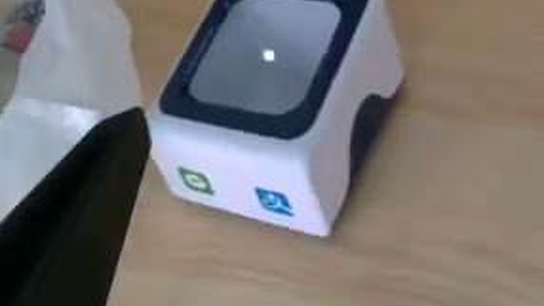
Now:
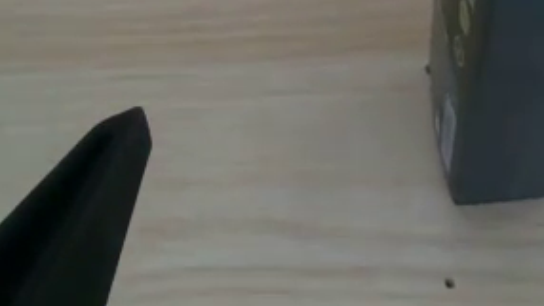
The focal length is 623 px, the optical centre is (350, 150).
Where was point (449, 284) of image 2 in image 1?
out of view
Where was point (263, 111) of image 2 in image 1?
out of view
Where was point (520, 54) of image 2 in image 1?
out of view
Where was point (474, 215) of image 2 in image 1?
out of view
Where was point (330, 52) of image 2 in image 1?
out of view
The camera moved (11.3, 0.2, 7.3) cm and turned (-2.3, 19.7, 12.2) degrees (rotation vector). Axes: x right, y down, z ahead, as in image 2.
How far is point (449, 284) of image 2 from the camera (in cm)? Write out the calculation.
In image 1: out of view, so can't triangulate
Depth: about 20.5 cm
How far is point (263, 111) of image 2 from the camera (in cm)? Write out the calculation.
In image 1: out of view, so can't triangulate
Depth: about 24.3 cm
